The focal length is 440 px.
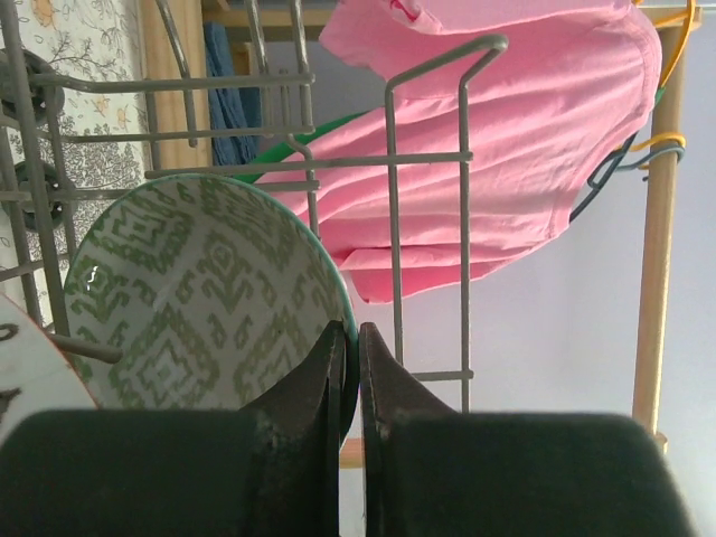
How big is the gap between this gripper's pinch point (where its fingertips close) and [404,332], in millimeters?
550

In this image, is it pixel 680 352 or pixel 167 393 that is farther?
pixel 680 352

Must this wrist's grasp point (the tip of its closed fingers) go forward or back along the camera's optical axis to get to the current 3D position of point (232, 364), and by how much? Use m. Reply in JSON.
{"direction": "forward", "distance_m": 0.034}

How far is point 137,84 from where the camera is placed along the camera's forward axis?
0.720 feet

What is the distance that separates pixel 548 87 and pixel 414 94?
0.421ft

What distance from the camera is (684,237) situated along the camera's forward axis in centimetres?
67.2

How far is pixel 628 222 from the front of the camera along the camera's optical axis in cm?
67.1

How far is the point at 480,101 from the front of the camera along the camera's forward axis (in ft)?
1.265

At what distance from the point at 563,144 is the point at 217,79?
37.8 centimetres

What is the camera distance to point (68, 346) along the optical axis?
0.495 feet

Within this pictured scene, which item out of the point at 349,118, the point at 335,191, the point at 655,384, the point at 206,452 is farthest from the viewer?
the point at 655,384

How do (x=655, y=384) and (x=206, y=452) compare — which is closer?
(x=206, y=452)

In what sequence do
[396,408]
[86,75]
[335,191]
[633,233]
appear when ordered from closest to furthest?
[396,408], [86,75], [335,191], [633,233]

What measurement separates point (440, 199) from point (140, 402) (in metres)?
0.429

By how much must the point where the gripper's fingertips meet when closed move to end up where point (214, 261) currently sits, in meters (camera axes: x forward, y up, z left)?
(0.031, 0.025, 0.057)

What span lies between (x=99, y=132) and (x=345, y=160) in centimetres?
20.1

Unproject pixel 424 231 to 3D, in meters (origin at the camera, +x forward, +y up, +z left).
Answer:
(0.583, 0.060, -0.084)

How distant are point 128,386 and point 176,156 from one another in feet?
0.888

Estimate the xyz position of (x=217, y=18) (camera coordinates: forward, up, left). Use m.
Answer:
(0.452, 0.270, 0.151)

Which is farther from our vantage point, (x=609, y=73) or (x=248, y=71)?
(x=248, y=71)

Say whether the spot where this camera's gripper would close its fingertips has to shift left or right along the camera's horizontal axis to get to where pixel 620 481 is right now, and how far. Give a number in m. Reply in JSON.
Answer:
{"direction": "right", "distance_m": 0.022}

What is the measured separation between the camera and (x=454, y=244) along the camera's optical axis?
2.027ft

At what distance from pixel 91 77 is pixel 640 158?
57.6 centimetres

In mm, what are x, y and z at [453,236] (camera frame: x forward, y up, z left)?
(596, 53, -126)

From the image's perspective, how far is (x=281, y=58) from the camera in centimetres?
60.0

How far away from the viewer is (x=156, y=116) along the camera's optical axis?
378 mm

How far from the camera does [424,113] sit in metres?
0.376
